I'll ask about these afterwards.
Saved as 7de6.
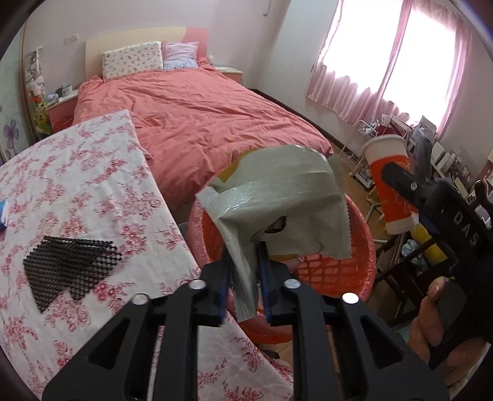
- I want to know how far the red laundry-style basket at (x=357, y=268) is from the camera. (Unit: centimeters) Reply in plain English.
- From the viewpoint of this photo, the red laundry-style basket at (x=357, y=268) is 24.5 cm away.
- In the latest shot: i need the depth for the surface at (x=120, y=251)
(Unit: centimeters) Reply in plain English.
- The camera sees the surface at (x=120, y=251) at a depth of 15.5 cm.
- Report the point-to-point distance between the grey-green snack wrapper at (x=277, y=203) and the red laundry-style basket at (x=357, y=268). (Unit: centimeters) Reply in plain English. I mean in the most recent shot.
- The actual distance between the grey-green snack wrapper at (x=277, y=203) and the red laundry-style basket at (x=357, y=268) is close to 23.5 cm.
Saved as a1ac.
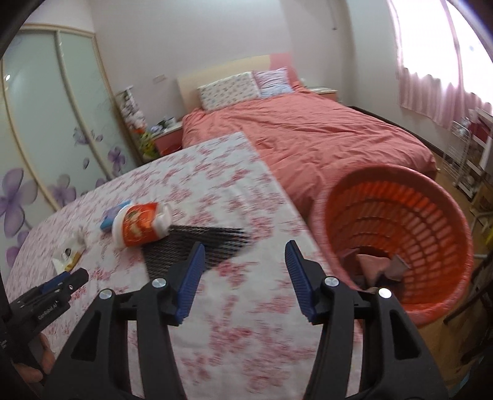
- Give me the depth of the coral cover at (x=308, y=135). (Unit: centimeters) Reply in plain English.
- The range from the camera to the coral cover at (x=308, y=135) is 98.4 cm.
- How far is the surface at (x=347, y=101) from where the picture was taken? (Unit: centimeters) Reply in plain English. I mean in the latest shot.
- From the lens, the surface at (x=347, y=101) is about 249.6 cm away.
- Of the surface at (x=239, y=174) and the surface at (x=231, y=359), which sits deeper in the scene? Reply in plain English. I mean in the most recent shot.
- Of the surface at (x=239, y=174) and the surface at (x=231, y=359), the one farther from the camera is the surface at (x=239, y=174).
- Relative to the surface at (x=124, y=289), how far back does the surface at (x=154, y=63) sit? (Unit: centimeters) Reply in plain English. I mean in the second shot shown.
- With the surface at (x=124, y=289) set to zero depth, the surface at (x=154, y=63) sits at 147.7 cm.
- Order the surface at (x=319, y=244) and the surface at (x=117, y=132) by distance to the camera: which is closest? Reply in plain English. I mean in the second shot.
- In the comparison between the surface at (x=319, y=244) and the surface at (x=117, y=132), the closer to the camera is the surface at (x=319, y=244).
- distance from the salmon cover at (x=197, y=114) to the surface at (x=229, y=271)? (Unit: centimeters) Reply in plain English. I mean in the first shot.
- The surface at (x=229, y=271) lies at a distance from the salmon cover at (x=197, y=114) of about 101.0 cm.
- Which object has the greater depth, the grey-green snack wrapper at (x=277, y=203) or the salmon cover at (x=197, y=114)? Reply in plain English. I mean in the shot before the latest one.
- Ranking the grey-green snack wrapper at (x=277, y=203) and the salmon cover at (x=197, y=114) by depth, the farther comes out as the salmon cover.
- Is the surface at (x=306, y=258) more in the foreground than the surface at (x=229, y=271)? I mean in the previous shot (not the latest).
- no
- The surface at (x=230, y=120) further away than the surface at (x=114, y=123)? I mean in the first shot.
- yes
